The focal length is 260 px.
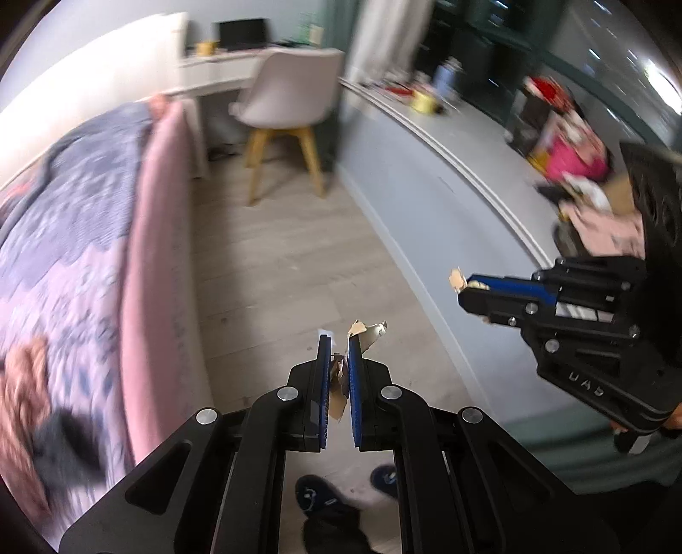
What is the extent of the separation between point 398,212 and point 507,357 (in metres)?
0.69

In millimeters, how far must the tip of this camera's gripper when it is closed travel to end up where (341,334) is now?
835

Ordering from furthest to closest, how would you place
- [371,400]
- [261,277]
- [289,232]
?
[289,232]
[261,277]
[371,400]

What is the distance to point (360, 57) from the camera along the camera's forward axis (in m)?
0.84

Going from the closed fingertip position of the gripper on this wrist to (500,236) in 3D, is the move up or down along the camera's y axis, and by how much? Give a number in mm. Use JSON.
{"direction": "up", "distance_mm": 143}

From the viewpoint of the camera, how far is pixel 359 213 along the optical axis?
133.0 centimetres

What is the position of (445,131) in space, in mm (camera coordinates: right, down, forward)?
(371, -510, 766)

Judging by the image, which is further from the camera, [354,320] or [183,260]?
[354,320]

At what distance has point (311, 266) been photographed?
1.10m

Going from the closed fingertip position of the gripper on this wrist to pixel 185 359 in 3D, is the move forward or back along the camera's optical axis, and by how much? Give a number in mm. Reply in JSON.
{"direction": "forward", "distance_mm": 460}

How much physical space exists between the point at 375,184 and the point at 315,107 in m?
0.44

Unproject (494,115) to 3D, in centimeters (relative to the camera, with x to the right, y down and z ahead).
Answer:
(83.1, -86.9, 103.6)

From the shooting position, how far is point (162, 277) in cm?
57.1

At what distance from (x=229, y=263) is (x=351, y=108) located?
92.2cm

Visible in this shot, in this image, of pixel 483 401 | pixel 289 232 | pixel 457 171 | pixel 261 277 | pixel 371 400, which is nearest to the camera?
pixel 371 400

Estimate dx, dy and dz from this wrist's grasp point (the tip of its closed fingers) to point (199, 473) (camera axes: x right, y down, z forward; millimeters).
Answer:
(-36, 16, -84)

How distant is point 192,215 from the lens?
46.38 inches

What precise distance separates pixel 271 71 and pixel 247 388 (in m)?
1.07

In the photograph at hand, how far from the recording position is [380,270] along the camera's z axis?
1140mm

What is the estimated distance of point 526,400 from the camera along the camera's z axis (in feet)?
1.93

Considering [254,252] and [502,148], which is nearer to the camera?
[502,148]

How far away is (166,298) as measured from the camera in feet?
1.85

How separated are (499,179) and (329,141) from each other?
977 millimetres

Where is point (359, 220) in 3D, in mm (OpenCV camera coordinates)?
(99, -283, 1298)

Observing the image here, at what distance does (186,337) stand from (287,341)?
0.36 metres

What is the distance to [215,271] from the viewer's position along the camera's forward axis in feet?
3.33

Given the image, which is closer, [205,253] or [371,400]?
[371,400]
